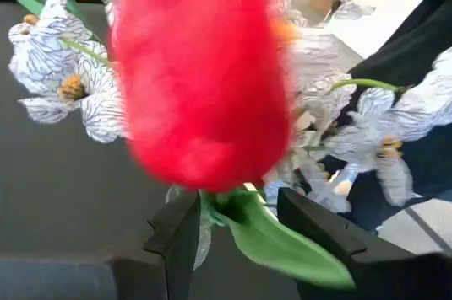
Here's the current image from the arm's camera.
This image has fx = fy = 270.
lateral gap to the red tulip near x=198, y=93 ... left by 0.6 inches
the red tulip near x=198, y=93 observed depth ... 2.8 inches
